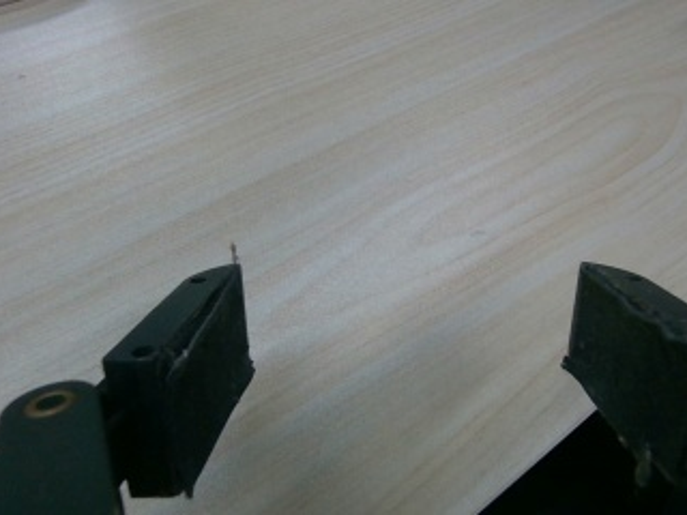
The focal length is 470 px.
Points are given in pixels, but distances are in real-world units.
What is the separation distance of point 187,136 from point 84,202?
36mm

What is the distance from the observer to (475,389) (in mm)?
122

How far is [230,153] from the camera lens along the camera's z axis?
15.1 cm

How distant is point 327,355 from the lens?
4.89 inches

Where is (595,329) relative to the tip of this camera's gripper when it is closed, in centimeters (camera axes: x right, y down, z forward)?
(2.7, 0.5, -3.5)

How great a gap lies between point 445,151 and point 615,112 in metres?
0.07

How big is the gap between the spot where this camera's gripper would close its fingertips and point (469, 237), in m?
0.04

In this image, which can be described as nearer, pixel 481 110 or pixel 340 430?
pixel 340 430

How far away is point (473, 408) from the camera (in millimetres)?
120

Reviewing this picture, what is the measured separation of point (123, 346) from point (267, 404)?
0.186ft

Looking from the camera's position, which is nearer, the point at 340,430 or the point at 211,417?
the point at 211,417

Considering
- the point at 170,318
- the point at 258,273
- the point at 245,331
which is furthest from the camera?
the point at 258,273

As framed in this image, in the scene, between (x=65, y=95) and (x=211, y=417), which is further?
(x=65, y=95)

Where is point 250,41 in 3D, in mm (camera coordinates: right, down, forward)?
(-34, -79, 173)

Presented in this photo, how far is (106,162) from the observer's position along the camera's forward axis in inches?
5.77

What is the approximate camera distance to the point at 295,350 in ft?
0.41

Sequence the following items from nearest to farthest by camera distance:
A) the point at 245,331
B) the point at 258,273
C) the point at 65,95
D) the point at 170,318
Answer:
the point at 170,318
the point at 245,331
the point at 258,273
the point at 65,95

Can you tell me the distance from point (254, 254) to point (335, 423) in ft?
0.17

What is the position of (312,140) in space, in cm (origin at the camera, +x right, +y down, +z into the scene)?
(-1.0, -3.9, 15.5)

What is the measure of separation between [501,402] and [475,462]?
17 millimetres

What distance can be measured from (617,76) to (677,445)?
16.3 cm

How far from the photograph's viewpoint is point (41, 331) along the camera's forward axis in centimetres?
12.3

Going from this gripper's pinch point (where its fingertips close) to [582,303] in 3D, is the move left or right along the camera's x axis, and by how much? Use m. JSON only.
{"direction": "right", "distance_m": 0.026}

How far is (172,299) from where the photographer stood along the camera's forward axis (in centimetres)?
8.1

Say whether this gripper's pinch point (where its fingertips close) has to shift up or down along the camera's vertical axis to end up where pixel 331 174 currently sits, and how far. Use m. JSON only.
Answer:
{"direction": "up", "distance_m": 0.034}

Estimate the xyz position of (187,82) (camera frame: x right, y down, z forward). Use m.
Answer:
(-0.053, -0.060, 0.163)

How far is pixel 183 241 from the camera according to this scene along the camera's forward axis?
0.14 metres
